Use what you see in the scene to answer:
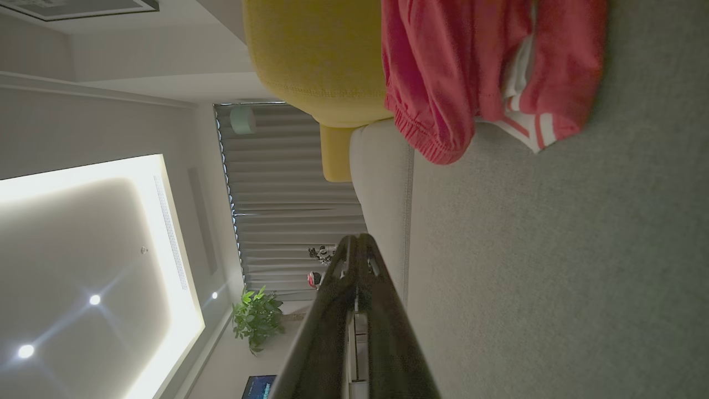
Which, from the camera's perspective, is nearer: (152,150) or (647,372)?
(647,372)

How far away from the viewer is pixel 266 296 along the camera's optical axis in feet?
12.318

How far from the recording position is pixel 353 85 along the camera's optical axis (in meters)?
0.529

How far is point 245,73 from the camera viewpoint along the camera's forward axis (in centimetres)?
171.3

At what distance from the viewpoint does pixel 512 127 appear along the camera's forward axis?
6.60 inches

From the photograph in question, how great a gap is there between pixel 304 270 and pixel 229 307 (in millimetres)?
1354

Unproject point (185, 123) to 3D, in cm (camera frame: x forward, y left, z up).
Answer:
(332.5, 209.7, 121.6)

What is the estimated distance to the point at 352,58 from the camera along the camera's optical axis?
50.3 cm

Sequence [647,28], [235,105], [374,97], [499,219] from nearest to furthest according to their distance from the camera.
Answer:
1. [647,28]
2. [499,219]
3. [374,97]
4. [235,105]

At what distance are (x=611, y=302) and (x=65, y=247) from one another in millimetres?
2705

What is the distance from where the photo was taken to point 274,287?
173.61 inches

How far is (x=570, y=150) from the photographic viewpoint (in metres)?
0.133

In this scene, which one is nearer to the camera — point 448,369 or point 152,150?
point 448,369

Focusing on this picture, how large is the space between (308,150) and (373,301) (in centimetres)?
390.4

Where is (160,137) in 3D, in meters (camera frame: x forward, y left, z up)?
(2.870, 2.083, 0.899)

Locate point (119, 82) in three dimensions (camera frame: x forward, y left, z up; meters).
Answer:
(1.801, 1.613, 0.953)

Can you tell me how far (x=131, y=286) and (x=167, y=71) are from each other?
6.150 ft

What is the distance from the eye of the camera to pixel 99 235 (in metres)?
2.076

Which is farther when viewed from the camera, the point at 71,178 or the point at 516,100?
the point at 71,178

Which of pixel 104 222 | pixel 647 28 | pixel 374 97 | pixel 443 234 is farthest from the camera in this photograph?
pixel 104 222

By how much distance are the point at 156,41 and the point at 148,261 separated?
6.411 ft

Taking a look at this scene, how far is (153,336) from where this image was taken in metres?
2.609

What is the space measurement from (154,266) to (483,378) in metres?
3.250
